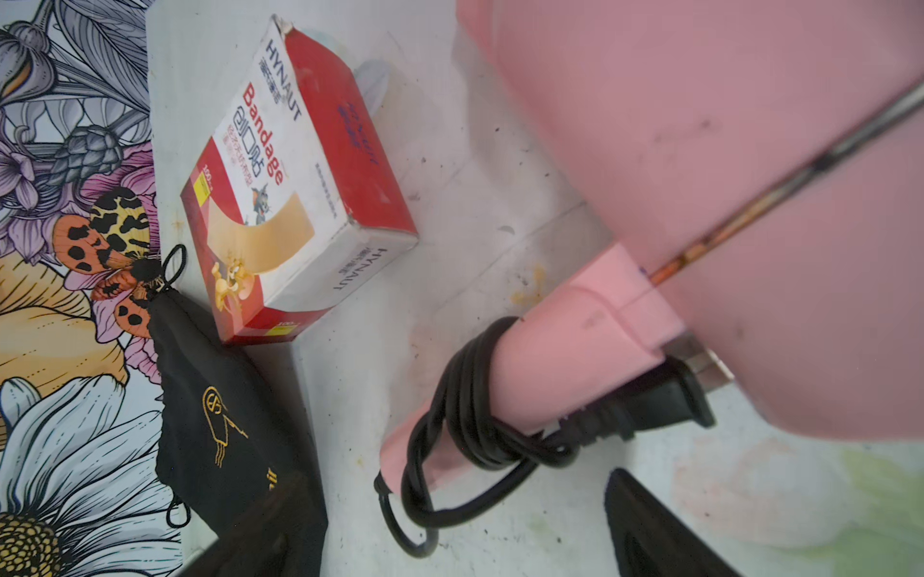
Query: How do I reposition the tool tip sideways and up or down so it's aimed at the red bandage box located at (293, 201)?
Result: left: 7.7 centimeters, up: 5.9 centimeters
